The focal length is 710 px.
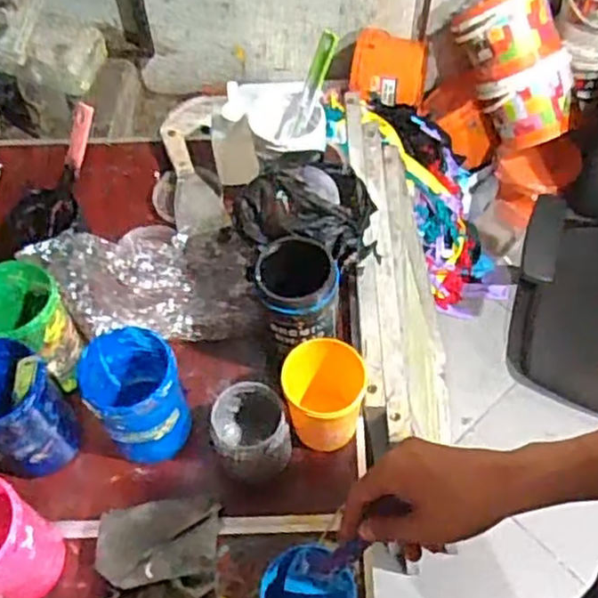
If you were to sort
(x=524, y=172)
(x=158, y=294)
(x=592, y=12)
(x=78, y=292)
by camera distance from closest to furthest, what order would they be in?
1. (x=78, y=292)
2. (x=158, y=294)
3. (x=592, y=12)
4. (x=524, y=172)

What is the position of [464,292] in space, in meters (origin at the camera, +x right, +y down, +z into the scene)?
(0.396, -0.016, 1.666)

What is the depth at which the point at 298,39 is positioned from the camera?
187.0cm

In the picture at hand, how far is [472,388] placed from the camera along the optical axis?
1.57m

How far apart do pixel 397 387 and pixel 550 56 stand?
1.01m

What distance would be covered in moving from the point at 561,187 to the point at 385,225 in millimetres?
867

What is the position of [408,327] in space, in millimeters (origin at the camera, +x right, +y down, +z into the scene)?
(219, 56, 1393)

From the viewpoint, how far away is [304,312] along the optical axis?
73.0 cm

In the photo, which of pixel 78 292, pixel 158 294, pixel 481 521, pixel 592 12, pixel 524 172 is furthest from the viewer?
pixel 524 172

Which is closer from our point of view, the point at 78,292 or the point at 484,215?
the point at 78,292

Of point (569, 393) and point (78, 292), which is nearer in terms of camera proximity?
point (78, 292)

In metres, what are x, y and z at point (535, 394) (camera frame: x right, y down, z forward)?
(0.524, 0.212, 1.539)

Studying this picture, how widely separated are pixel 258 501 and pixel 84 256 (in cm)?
35.3

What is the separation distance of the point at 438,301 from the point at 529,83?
20.48 inches

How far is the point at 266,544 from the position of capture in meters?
0.75

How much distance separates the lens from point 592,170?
159.8 centimetres

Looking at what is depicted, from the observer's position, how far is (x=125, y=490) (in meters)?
0.78

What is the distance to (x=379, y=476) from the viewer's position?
20.23 inches

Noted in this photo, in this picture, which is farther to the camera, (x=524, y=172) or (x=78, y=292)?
(x=524, y=172)

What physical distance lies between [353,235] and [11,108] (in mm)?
1224

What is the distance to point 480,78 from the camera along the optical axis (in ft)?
5.30

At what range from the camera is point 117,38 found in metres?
1.87

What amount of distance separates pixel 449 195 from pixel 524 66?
1.046 feet
